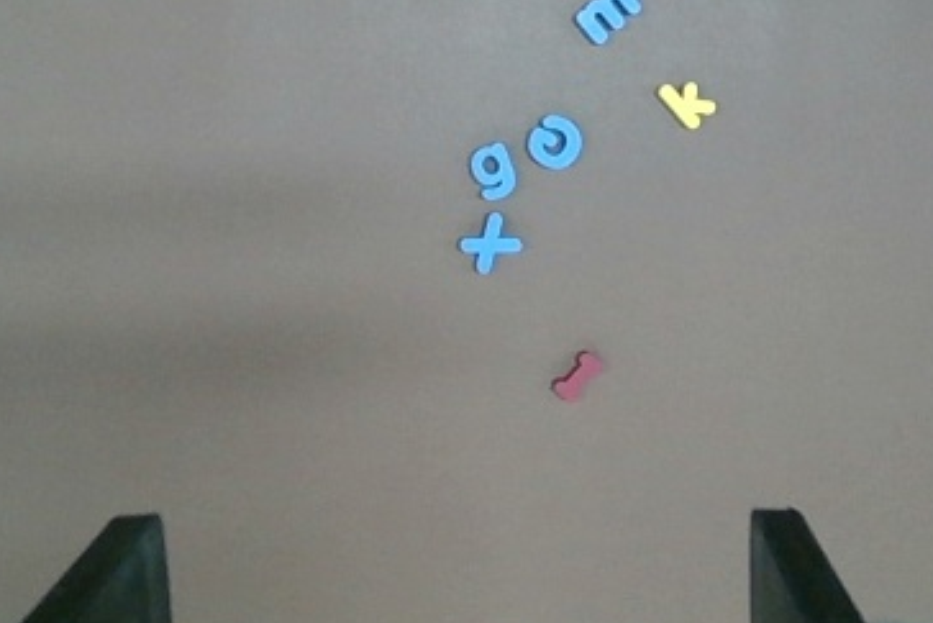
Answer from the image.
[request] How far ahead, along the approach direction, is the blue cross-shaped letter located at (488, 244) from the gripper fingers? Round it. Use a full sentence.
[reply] The approach-axis offset between the TCP and the blue cross-shaped letter located at (488, 244) is 44 cm.
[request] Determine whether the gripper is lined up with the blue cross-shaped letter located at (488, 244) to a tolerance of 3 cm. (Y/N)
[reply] N
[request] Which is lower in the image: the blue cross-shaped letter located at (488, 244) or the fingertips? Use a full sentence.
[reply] The fingertips are lower in the image.
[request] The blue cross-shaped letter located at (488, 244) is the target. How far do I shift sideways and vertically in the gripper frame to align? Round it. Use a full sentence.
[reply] The sideways and vertical offset from the gripper's axis to the blue cross-shaped letter located at (488, 244) is 1 cm left and 4 cm down.
